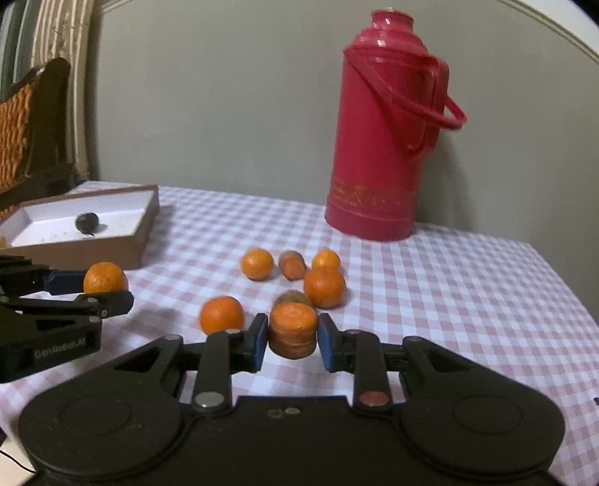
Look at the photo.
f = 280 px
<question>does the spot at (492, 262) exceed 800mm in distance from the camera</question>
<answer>No.</answer>
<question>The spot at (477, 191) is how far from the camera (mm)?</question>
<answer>About 469mm.</answer>
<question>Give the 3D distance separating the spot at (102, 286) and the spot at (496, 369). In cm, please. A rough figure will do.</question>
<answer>About 34cm.</answer>
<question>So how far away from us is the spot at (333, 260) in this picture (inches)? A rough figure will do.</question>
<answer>About 12in.</answer>
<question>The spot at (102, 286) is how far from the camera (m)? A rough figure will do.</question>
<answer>About 0.17m.</answer>
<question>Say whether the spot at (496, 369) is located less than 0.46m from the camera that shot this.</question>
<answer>Yes.</answer>
